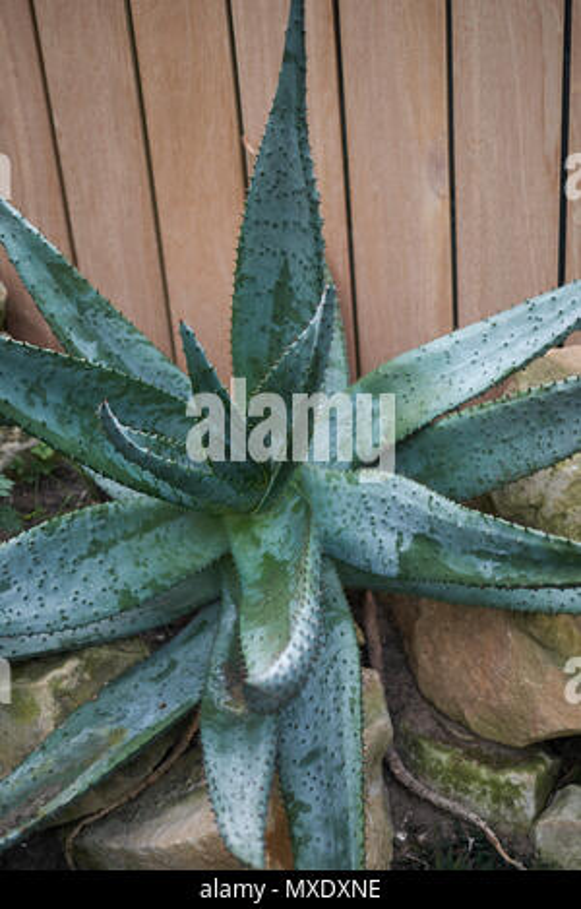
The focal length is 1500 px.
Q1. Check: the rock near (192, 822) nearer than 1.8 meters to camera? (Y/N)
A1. Y

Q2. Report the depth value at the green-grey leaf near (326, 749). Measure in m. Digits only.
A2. 1.339

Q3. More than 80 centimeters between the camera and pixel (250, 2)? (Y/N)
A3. Y

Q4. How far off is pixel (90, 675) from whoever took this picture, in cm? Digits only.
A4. 152.2

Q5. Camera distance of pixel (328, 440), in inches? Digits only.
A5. 58.6

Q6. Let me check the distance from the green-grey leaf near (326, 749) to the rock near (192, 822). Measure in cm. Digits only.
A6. 16.5

